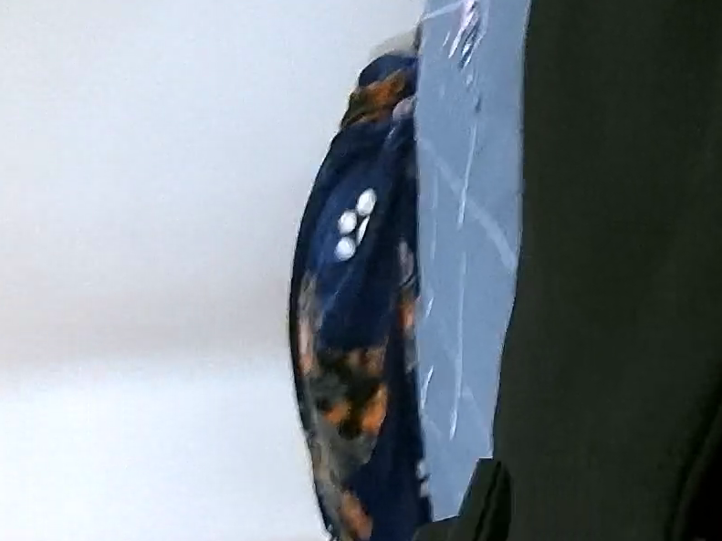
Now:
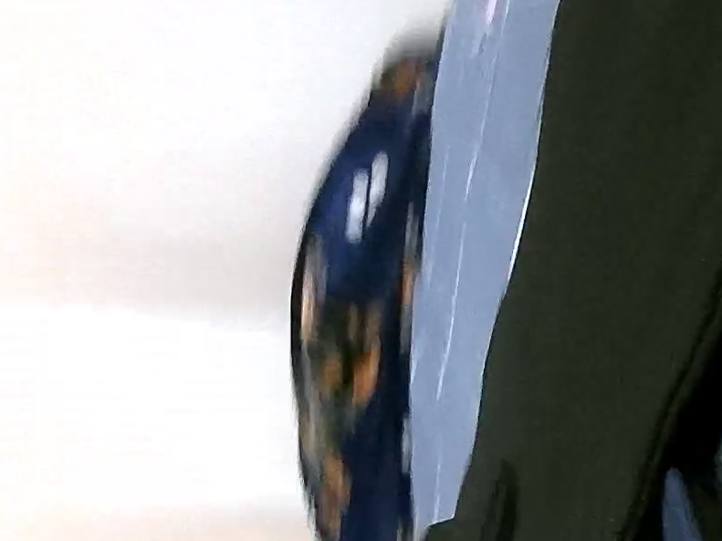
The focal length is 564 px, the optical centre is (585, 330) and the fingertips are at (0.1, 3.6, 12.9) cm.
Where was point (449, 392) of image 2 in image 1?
[463, 432]
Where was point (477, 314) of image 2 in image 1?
[483, 348]
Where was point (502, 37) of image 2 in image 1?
[481, 32]
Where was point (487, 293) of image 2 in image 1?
[492, 323]
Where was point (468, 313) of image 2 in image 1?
[474, 347]
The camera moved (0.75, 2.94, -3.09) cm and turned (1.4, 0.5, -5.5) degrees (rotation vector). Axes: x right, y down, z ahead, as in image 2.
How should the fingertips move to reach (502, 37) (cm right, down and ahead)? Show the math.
Same point in image 1: (481, 32)
Lens distortion: too large to triangulate
Depth by eye ~ 27.9 cm
Right of the camera ~ -4.6 cm
Down from the camera ~ -16.2 cm
From the fingertips = (right, down, depth) - fingertips = (-4.6, -16.2, 27.9) - (0.1, 3.6, 12.9) = (-4.7, -19.8, 15.0) cm
Is that point where the fingertips would close? no
